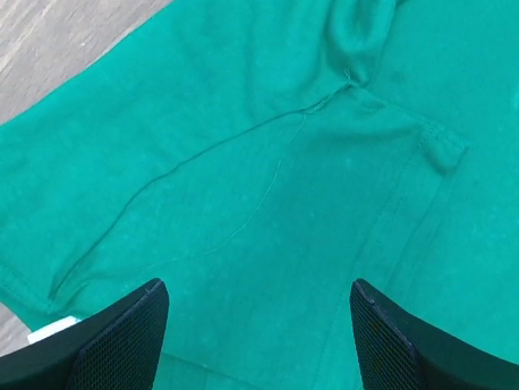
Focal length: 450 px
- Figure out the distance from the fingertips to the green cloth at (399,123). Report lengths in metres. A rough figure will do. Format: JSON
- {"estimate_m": 0.14}
